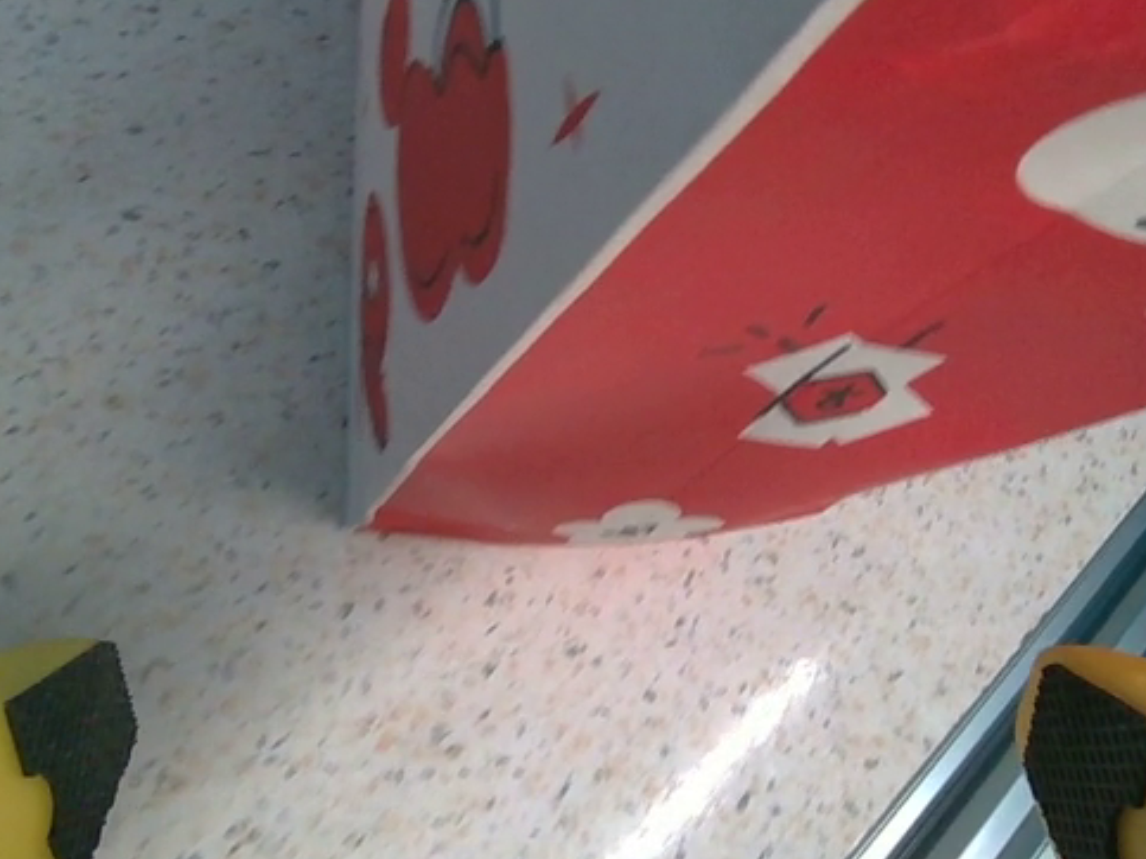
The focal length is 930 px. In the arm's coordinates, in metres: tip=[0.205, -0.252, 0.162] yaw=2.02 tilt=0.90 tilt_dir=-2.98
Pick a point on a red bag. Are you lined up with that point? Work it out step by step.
Red bag: at (864, 212)
Going straight down, the gripper lands at: (365, 704)
Gap right in the picture ≈ 0.020 m
Gap up in the picture ≈ 0.043 m
Picture right, in the arm's axes = (cos(yaw), sin(yaw)) = (cos(2.02), sin(2.02)) = (-0.434, 0.901)
Picture up, in the arm's axes = (-sin(yaw), cos(yaw)) = (-0.901, -0.434)
Move = gap right * picture right + gap up * picture up = 0.020 * (-0.434, 0.901) + 0.043 * (-0.901, -0.434) = (-0.047, -0.001) m
New position = tip + move = (0.205, -0.252) + (-0.047, -0.001) = (0.158, -0.253) m
Distance to move = sqrt((-0.047)^2 + (-0.001)^2) = 0.047 m
Lined up (within 0.02 m)? 0.047 >= 0.02, so no
